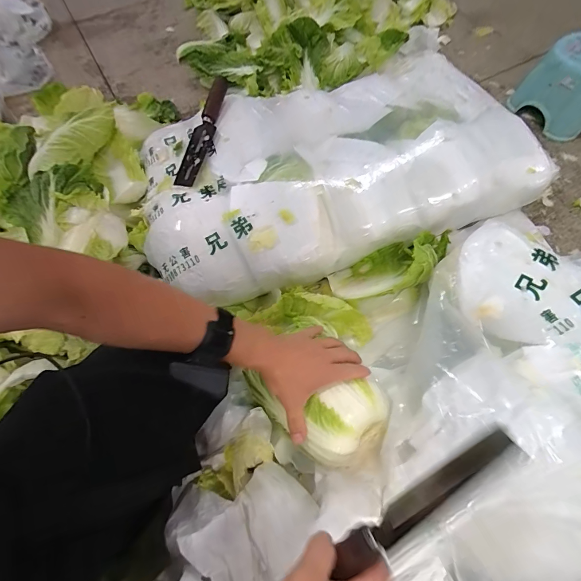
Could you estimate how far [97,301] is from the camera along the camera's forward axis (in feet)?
1.04

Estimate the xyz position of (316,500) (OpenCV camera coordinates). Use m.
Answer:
(0.039, 0.320, 0.507)

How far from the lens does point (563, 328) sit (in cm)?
45.7

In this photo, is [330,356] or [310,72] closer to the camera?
[330,356]

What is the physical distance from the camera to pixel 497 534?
0.39 meters

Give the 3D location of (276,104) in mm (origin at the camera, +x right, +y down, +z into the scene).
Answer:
(-30, -391, 702)

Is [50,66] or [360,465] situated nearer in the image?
[360,465]

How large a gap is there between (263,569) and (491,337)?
430 millimetres

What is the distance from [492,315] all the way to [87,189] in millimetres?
753

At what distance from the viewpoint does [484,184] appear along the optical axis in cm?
64.4

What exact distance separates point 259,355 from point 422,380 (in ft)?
0.86

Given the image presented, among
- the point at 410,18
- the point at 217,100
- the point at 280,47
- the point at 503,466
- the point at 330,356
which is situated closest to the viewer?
the point at 503,466

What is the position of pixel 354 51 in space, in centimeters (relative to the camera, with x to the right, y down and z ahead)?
(21.0, -78.3, 109.5)

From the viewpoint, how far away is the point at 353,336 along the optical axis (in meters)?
0.64

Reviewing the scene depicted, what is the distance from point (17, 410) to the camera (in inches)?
16.28

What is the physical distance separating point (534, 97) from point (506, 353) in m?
0.89

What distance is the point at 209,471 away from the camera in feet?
1.67

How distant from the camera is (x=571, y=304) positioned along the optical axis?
18.23 inches

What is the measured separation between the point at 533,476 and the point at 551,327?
196 mm

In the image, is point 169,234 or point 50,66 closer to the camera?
point 169,234

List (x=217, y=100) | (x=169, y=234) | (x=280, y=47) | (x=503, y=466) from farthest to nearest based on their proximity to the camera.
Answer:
(x=280, y=47), (x=217, y=100), (x=169, y=234), (x=503, y=466)

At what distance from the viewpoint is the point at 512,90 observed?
3.362 ft

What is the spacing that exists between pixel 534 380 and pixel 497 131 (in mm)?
486
